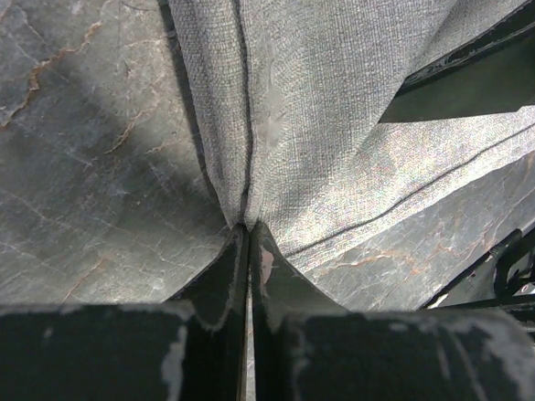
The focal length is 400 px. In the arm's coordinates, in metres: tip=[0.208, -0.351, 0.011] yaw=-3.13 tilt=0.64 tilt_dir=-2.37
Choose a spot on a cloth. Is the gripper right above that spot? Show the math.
Cloth: at (306, 36)
Spot straight below the gripper: (244, 226)
Gap right in the picture: about 0.018 m
Gap up in the picture: about 0.069 m
Picture right, in the arm's axes = (cos(yaw), sin(yaw)) = (cos(-3.13), sin(-3.13)) = (-1.000, -0.012)
Picture up, in the arm's axes = (-sin(yaw), cos(yaw)) = (0.012, -1.000)
Move = gap right * picture right + gap up * picture up = 0.018 * (-1.000, -0.012) + 0.069 * (0.012, -1.000) = (-0.017, -0.069) m
New position = tip + move = (0.208, -0.351) + (-0.017, -0.069) = (0.191, -0.420) m
Length of the move = sqrt((-0.017)^2 + (-0.069)^2) = 0.071 m
Lined up (within 0.02 m)? 0.071 >= 0.02, so no
